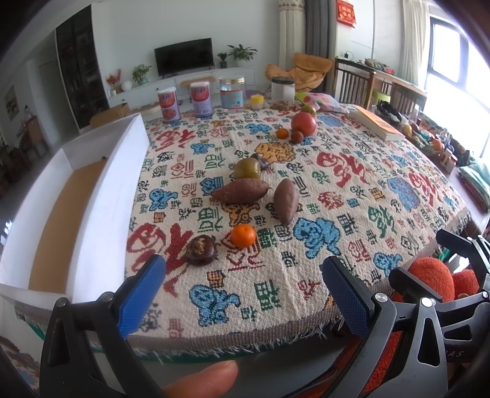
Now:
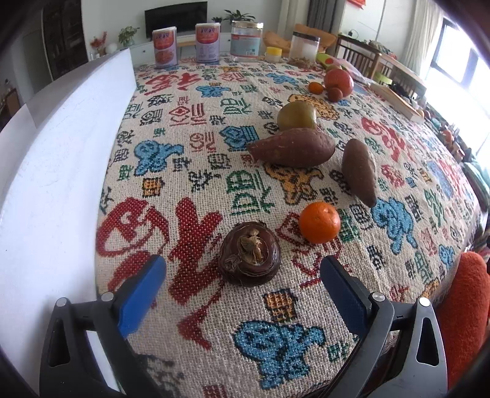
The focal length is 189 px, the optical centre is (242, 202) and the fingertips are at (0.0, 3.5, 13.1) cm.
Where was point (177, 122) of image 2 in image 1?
[175, 176]
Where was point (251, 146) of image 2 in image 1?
[212, 193]
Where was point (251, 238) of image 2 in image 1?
[199, 241]
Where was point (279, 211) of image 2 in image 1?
[224, 230]
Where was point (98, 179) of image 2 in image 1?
[128, 212]
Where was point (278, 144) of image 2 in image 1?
[226, 191]
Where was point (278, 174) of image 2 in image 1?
[229, 209]
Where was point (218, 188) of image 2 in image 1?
[193, 218]
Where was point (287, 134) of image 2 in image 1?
[231, 185]
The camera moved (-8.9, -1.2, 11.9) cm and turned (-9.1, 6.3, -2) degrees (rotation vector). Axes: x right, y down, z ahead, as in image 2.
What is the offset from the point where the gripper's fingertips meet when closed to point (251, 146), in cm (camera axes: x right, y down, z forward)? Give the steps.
Same point in image 1: (212, 193)
Lens distortion: small
With the camera's turn undone = (212, 193) rotated by (9.1, -6.3, 2) degrees = (190, 160)
Disparity in x = 190 - 251 = -61 px
Pixels from centre = 190 - 242 = -52 px
Depth = (focal length * move right - pixels from centre * move ahead) / disparity = (189 * (-8.9) - (-52) * 11.9) / (-61) = (-1682.1 - (-618.8)) / (-61) = -1063.3 / (-61) = 17.4 cm
Right of the camera = (x - centre x) * depth / focal length = (251 - 242) * 17.4 / 189 = 0.8 cm
Down from the camera = (y - centre y) * depth / focal length = (146 - 202) * 17.4 / 189 = -5.2 cm
Offset = (right, down, depth) - fingertips = (0.8, -5.2, 17.4) - (0.0, 3.5, 13.1) = (0.8, -8.7, 4.3) cm
If I closed now, would that point be between the fingertips? no
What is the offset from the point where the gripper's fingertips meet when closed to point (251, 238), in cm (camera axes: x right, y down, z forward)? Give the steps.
Same point in image 1: (199, 241)
Lens distortion: small
With the camera's turn undone = (199, 241) rotated by (9.1, -6.3, 2) degrees = (177, 209)
Disparity in x = 177 - 251 = -74 px
Pixels from centre = 177 - 242 = -65 px
Depth = (focal length * move right - pixels from centre * move ahead) / disparity = (189 * (-8.9) - (-65) * 11.9) / (-74) = (-1682.1 - (-773.5)) / (-74) = -908.6 / (-74) = 12.3 cm
Right of the camera = (x - centre x) * depth / focal length = (251 - 242) * 12.3 / 189 = 0.6 cm
Down from the camera = (y - centre y) * depth / focal length = (238 - 202) * 12.3 / 189 = 2.3 cm
Offset = (right, down, depth) - fingertips = (0.6, 2.3, 12.3) - (0.0, 3.5, 13.1) = (0.6, -1.2, -0.8) cm
If I closed now, would that point be between the fingertips? maybe
